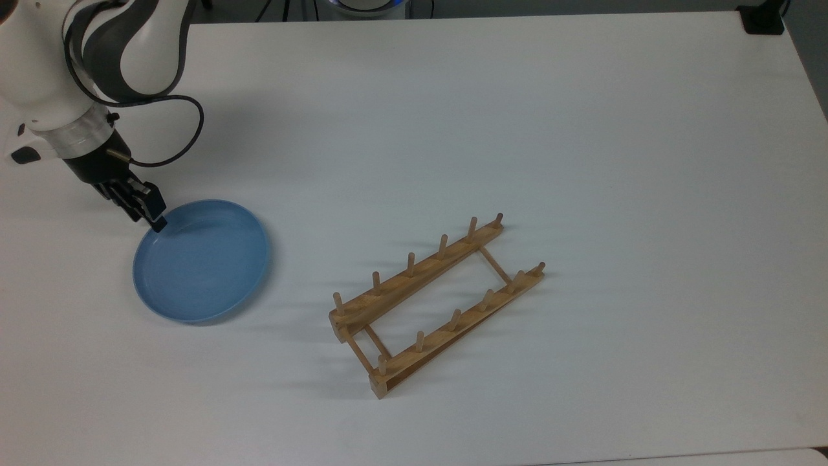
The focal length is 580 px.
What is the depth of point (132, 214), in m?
0.871
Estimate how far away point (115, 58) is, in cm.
60.0
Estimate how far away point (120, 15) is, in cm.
60.5
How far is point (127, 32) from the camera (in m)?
0.600
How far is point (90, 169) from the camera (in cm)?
73.5
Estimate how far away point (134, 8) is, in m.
0.602
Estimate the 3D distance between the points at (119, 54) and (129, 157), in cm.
20.4
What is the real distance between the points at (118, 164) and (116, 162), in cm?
0.4
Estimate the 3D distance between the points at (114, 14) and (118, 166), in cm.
21.4
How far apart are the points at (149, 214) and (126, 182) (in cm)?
5.8
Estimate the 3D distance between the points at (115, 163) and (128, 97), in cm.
14.7
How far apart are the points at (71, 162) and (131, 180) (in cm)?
7.6
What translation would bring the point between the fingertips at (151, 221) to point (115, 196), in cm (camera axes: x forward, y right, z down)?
-5.0, -2.8, -3.5
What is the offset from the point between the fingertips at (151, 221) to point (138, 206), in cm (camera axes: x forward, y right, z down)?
-6.7, 1.2, -2.0
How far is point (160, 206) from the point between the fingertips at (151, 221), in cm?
7.3
